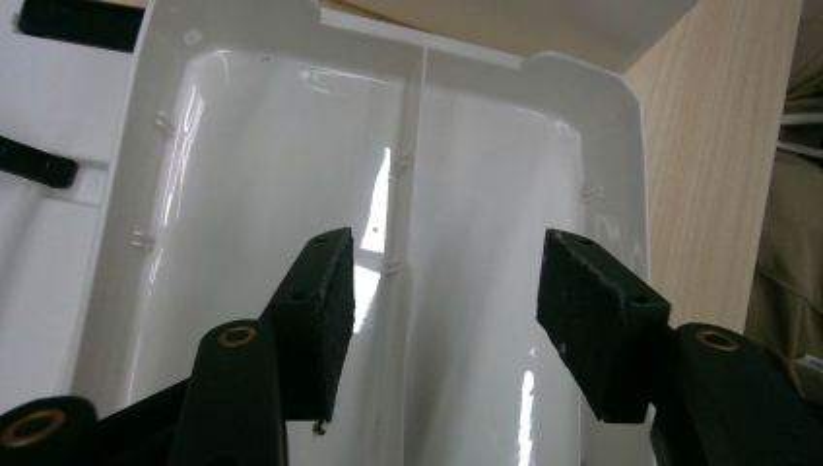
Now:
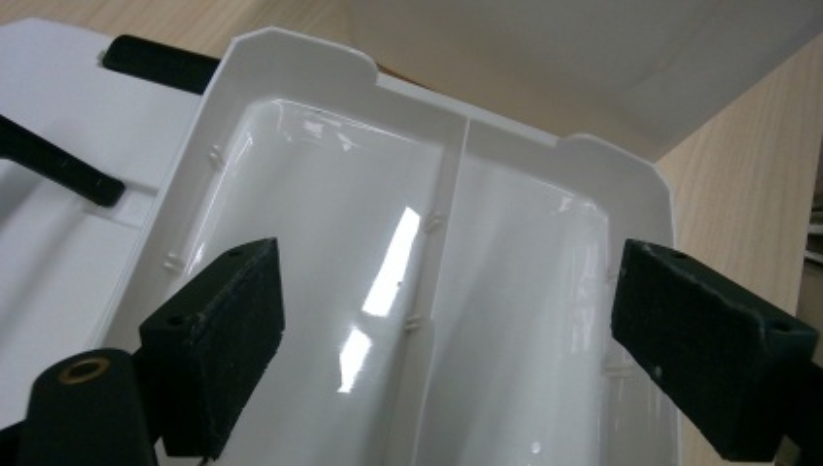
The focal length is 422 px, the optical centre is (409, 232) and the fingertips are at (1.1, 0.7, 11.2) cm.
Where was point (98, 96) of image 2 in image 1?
[23, 68]
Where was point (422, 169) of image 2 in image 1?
[384, 108]
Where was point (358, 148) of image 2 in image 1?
[314, 94]
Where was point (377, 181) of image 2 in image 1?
[339, 127]
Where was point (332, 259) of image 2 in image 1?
[305, 213]
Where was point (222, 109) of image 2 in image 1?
[159, 70]
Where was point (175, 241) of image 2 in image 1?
[139, 219]
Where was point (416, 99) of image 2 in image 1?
[366, 34]
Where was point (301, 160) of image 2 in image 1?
[257, 114]
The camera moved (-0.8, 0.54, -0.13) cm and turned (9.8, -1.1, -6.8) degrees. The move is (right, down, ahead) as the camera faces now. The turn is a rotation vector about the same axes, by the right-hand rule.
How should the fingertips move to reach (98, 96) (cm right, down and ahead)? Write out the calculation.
In image 1: (23, 68)
Lens distortion: small
Corrected for the turn = (23, 68) rotated by (-9.8, 1.1, 6.8) degrees = (75, 108)
Disparity in x = 75 - 98 = -23 px
Pixels from centre = 75 - 409 = -334 px
Depth = (focal length * move right - pixels from centre * move ahead) / disparity = (422 * (-0.8) - (-334) * (-0.13)) / (-23) = (-337.6 - 43.42) / (-23) = -381.02 / (-23) = 16.6 cm
Right of the camera: about -12.4 cm
Down from the camera: about -5.4 cm
From the fingertips = (right, down, depth) - fingertips = (-12.4, -5.4, 16.6) - (1.1, 0.7, 11.2) = (-13.5, -6.1, 5.4) cm
Between the fingers? no
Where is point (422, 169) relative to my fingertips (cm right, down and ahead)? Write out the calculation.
In image 1: (384, 108)
Lens distortion: small
Corrected for the turn = (384, 108) rotated by (-9.8, 1.1, 6.8) degrees = (403, 182)
Disparity in x = 403 - 422 = -19 px
Pixels from centre = 403 - 409 = -6 px
Depth = (focal length * move right - pixels from centre * move ahead) / disparity = (422 * (-0.8) - (-6) * (-0.13)) / (-19) = (-337.6 - 0.78) / (-19) = -338.38 / (-19) = 17.8 cm
Right of the camera = (x - centre x) * depth / focal length = (422 - 409) * 17.8 / 422 = 0.5 cm
Down from the camera = (y - centre y) * depth / focal length = (169 - 232) * 17.8 / 422 = -2.7 cm
From the fingertips = (right, down, depth) - fingertips = (0.5, -2.7, 17.8) - (1.1, 0.7, 11.2) = (-0.6, -3.4, 6.6) cm
Between the fingers? no
